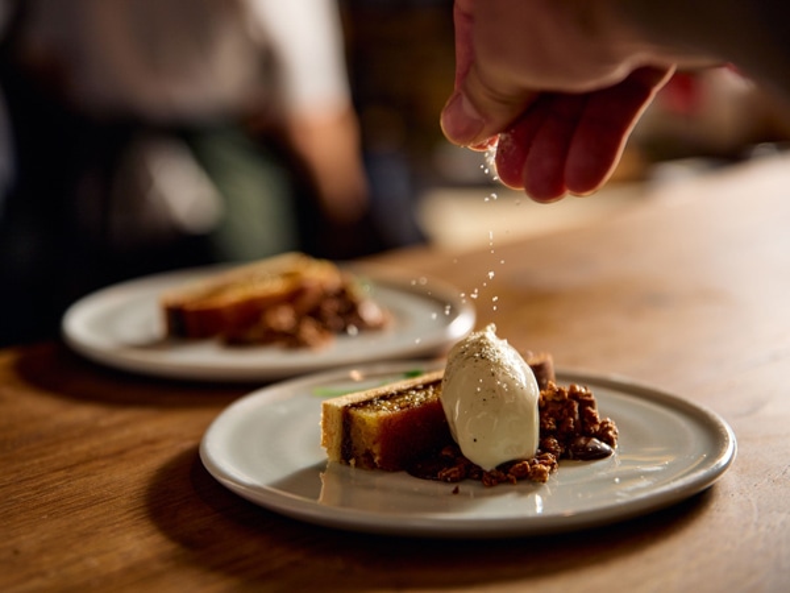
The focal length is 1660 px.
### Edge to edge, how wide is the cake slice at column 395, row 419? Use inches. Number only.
1.4

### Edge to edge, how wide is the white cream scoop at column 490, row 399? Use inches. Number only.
1.6

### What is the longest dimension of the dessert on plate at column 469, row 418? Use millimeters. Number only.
125

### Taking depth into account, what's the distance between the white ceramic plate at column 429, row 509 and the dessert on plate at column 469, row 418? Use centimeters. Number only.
6.0

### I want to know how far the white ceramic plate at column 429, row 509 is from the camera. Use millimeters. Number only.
663

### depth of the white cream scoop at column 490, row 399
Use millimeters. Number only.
709

